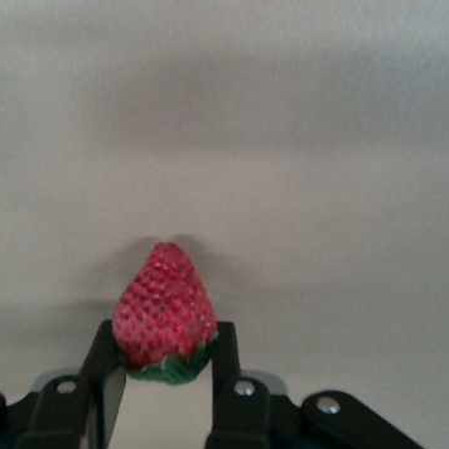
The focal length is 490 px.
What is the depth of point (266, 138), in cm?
15.1
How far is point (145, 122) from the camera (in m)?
0.148
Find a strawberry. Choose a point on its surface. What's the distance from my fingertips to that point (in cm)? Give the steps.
Where the fingertips would meet: pixel (170, 351), depth ≈ 16.4 cm
Strawberry: pixel (164, 322), depth ≈ 14.0 cm
Ahead = object depth - fingertip depth = 14.0 - 16.4 = -2.4 cm
Right of the fingertips ≈ 0.0 cm
Down from the fingertips ≈ -1.7 cm
Straight-line distance = √(ahead² + right² + down²) = √((-2.4)² + 0.0² + (-1.7)²) = 2.9 cm
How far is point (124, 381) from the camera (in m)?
0.157
